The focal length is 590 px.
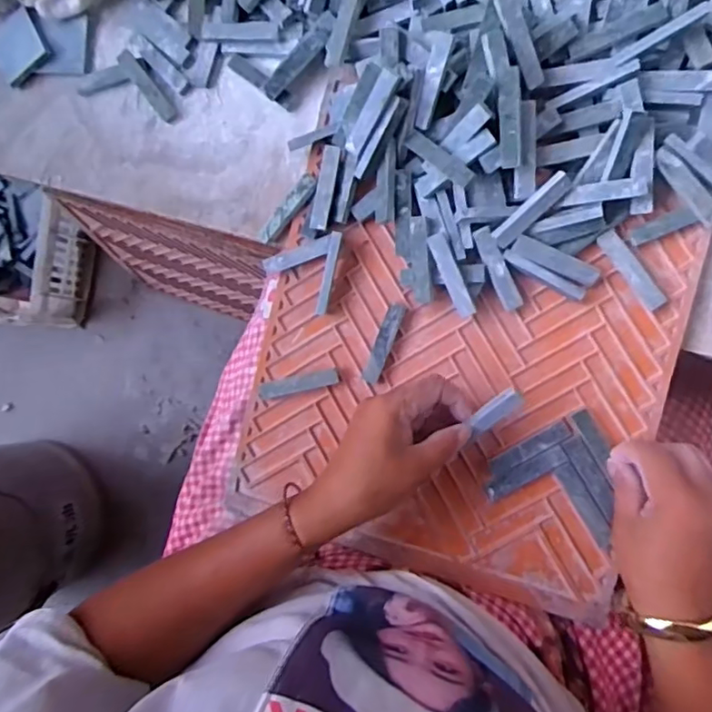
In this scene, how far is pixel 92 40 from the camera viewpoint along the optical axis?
0.47 meters

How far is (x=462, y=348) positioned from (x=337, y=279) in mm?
111

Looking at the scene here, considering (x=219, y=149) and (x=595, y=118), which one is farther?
(x=219, y=149)

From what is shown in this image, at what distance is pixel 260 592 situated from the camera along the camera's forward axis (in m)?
0.39

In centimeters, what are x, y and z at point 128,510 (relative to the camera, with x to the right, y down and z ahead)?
(-34.3, 23.3, 89.6)

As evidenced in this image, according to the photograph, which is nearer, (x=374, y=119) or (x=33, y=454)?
(x=374, y=119)

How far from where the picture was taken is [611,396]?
42.7 centimetres

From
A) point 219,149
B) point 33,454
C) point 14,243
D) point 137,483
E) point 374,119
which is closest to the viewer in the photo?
point 374,119

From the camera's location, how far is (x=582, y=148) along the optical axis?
0.42 metres

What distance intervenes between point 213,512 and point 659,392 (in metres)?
0.35

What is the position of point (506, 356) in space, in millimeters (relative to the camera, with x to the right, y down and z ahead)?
(112, 0, 443)

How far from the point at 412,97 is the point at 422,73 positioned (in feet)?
0.06

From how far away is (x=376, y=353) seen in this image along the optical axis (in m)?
0.45

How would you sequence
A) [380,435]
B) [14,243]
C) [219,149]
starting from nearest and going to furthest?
[380,435] → [219,149] → [14,243]

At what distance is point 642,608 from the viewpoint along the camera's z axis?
0.36 metres

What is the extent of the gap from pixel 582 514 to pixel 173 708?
0.966ft

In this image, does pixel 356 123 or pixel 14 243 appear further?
pixel 14 243

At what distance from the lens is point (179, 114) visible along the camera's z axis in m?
0.47

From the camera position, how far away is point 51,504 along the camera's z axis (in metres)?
0.72

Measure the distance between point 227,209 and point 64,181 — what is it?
0.13 meters

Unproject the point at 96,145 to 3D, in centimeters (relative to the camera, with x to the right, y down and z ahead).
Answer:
(-21.0, -17.0, 48.1)

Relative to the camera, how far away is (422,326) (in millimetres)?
456

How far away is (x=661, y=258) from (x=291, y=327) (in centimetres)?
27.6
